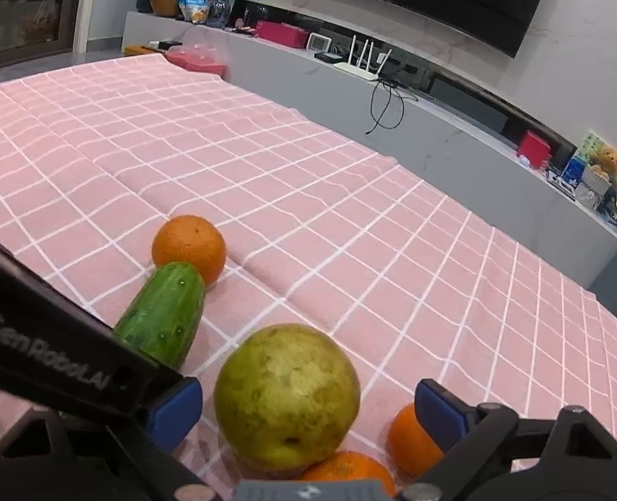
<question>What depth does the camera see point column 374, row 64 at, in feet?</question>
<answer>5</answer>
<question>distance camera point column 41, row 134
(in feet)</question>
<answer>1</answer>
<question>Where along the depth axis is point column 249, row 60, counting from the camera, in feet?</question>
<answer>6</answer>
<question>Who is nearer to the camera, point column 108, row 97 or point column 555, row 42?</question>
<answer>point column 108, row 97</answer>
